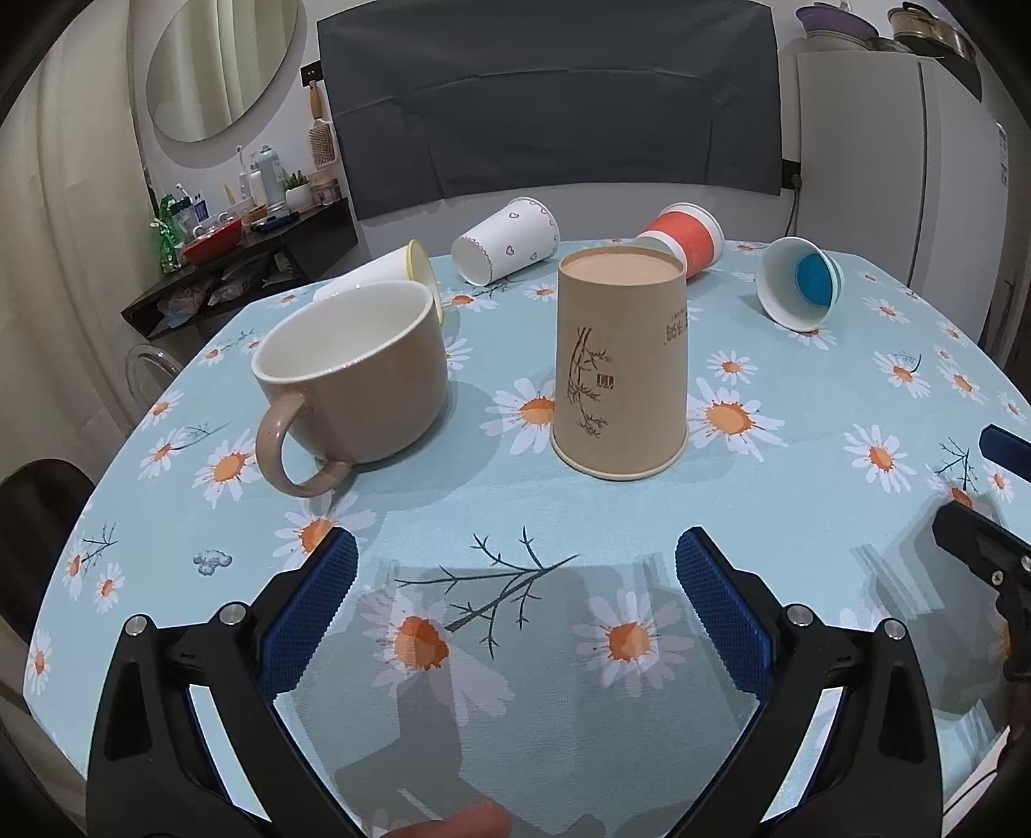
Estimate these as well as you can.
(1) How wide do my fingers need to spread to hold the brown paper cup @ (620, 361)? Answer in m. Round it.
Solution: approx. 0.06 meters
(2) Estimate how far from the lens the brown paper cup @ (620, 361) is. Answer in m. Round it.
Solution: approx. 0.15 meters
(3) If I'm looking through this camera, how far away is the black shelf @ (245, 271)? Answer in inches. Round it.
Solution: approx. 29 inches
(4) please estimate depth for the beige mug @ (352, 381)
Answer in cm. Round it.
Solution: approx. 15 centimeters
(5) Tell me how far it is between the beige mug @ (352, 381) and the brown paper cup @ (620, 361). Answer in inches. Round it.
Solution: approx. 4 inches
